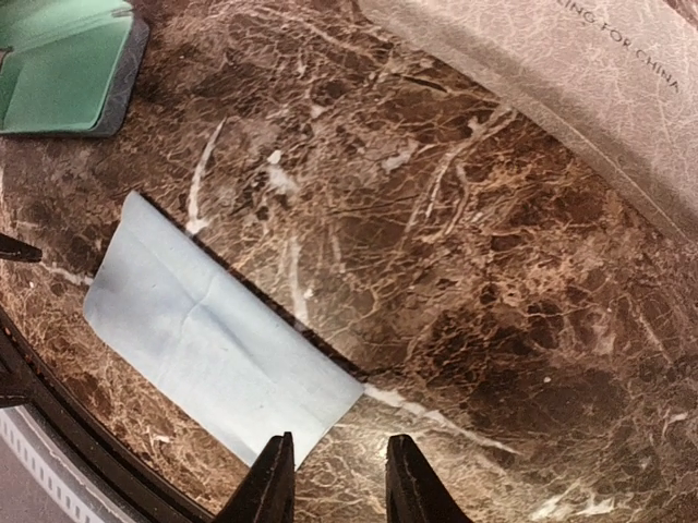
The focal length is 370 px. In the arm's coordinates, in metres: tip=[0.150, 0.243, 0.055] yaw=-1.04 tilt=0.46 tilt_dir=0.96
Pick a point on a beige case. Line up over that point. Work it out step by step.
Beige case: pixel (602, 71)
Where the gripper would land: (364, 392)
Gap right in the image ≈ 0.079 m
Gap up in the image ≈ 0.109 m
Image right, in the arm's axes = (cos(yaw), sin(yaw)) = (cos(-1.04), sin(-1.04)) = (0.506, -0.862)
Image up, in the arm's axes = (-sin(yaw), cos(yaw)) = (0.862, 0.506)
Move = gap right × image right + gap up × image up = 0.079 × (0.506, -0.862) + 0.109 × (0.862, 0.506) = (0.134, -0.013) m
New position = tip + move = (0.150, 0.243) + (0.134, -0.013) = (0.284, 0.230) m
Distance to move = √(0.134² + (-0.013)²) = 0.135 m
Lined up before moving (within 0.02 m)? 0.135 ≥ 0.02, so no
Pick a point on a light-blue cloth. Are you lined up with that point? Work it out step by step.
Light-blue cloth: pixel (164, 304)
Where the gripper would land: (364, 392)
Gap right in the image ≈ -0.090 m
Gap up in the image ≈ 0.031 m
Image right, in the arm's axes = (cos(yaw), sin(yaw)) = (cos(-1.04), sin(-1.04)) = (0.506, -0.862)
Image up, in the arm's axes = (-sin(yaw), cos(yaw)) = (0.862, 0.506)
Move = gap right × image right + gap up × image up = -0.090 × (0.506, -0.862) + 0.031 × (0.862, 0.506) = (-0.019, 0.093) m
New position = tip + move = (0.150, 0.243) + (-0.019, 0.093) = (0.131, 0.336) m
Distance to move = √((-0.019)² + 0.093²) = 0.095 m
Lined up (within 0.02 m)? 0.095 ≥ 0.02, so no
